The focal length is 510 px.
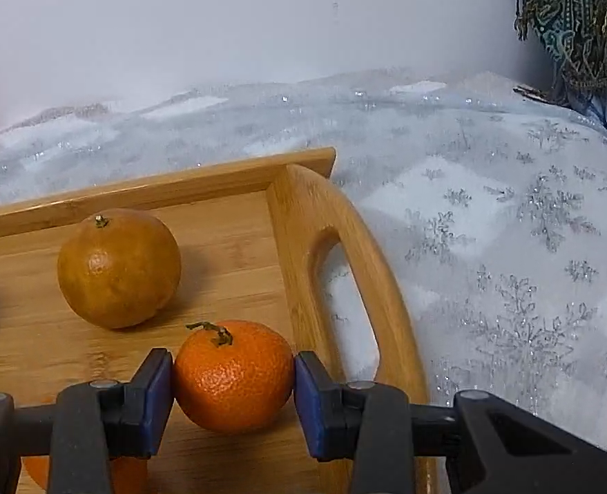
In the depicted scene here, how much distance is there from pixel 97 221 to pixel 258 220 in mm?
96

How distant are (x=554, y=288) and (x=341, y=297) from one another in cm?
10.9

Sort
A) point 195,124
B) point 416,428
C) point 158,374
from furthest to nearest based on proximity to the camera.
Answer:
point 195,124, point 158,374, point 416,428

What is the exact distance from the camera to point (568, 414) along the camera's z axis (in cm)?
17.6

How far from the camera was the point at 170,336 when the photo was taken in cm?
21.4

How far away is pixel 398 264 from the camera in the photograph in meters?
0.25

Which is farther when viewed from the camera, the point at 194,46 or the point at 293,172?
the point at 194,46

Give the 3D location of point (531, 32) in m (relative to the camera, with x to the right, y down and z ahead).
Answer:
(0.310, -0.277, 0.594)

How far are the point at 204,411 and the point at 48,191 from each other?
0.30 meters

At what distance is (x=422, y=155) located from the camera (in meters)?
0.35

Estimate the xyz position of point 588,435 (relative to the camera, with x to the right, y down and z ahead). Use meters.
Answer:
(0.112, 0.072, 0.167)

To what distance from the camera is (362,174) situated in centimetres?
33.1

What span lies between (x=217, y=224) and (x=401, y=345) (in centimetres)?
14.6

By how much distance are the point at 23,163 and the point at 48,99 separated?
0.696ft

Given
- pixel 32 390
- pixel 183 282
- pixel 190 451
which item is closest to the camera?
pixel 190 451

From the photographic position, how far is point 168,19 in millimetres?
545

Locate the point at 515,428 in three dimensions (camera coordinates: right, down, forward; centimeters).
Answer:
(3.9, 3.3, 8.4)

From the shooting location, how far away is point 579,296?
22.6 centimetres

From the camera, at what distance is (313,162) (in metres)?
0.29

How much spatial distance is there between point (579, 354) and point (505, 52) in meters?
0.53

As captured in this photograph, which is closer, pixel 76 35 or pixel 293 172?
pixel 293 172

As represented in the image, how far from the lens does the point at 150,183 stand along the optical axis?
29.0cm
